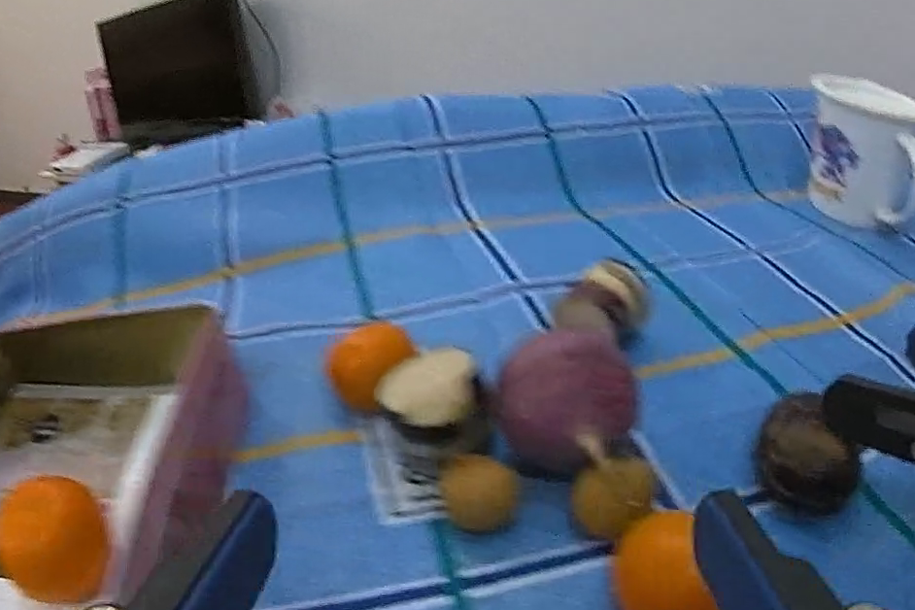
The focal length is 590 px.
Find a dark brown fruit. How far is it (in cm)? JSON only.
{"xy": [808, 465], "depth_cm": 17.7}
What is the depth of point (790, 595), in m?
0.075
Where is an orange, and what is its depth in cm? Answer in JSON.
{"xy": [662, 593], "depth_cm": 14.2}
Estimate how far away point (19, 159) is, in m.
2.598
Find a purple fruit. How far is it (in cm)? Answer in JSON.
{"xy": [565, 391], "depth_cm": 18.7}
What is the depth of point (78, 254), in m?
0.342
